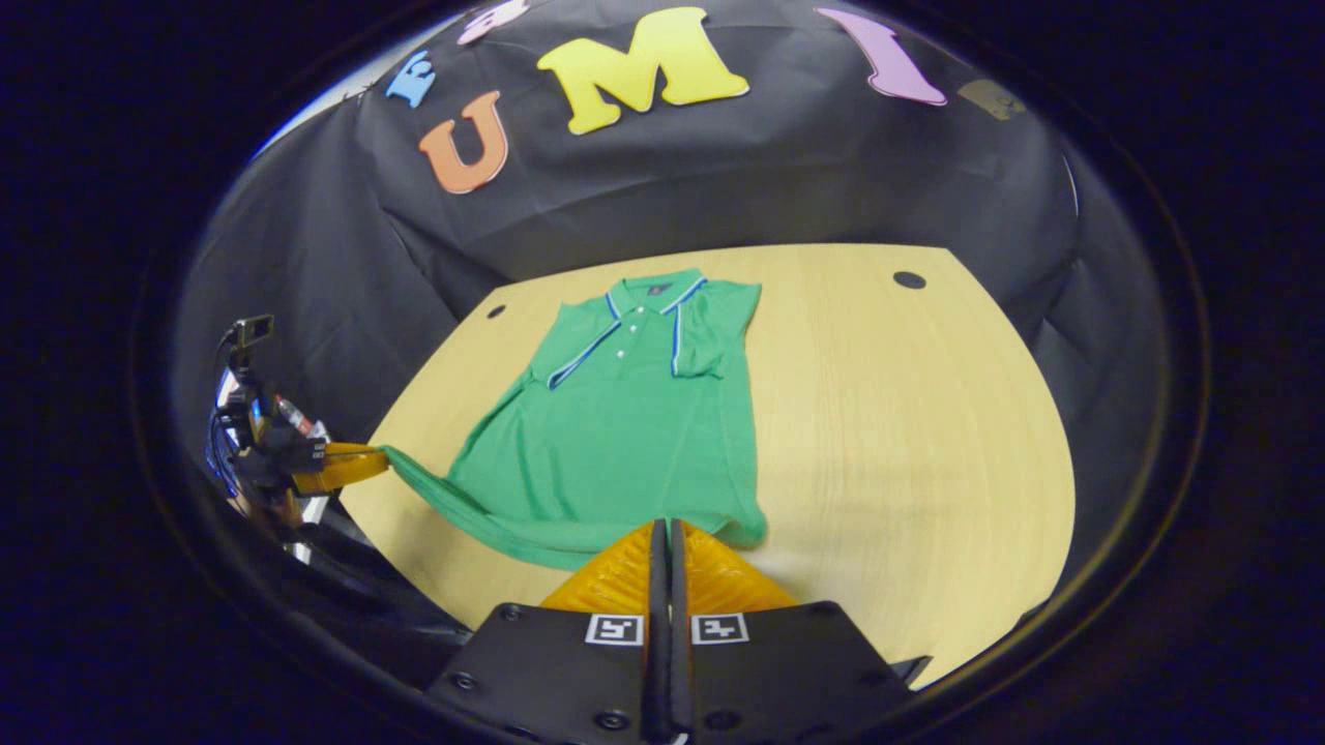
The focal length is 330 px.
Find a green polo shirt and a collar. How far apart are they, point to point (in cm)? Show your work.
Green polo shirt: at (609, 446), depth ≈ 33.8 cm
Collar: at (655, 293), depth ≈ 53.5 cm
Gap in the image plane ≈ 24.8 cm
Depth gap = 53.5 - 33.8 = 19.7 cm
Straight-line distance = √(gap in the image plane² + depth gap²) = √(24.8² + 19.7²) = 31.7 cm
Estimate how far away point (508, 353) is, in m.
0.54
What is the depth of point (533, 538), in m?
0.25
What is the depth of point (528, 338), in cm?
55.7
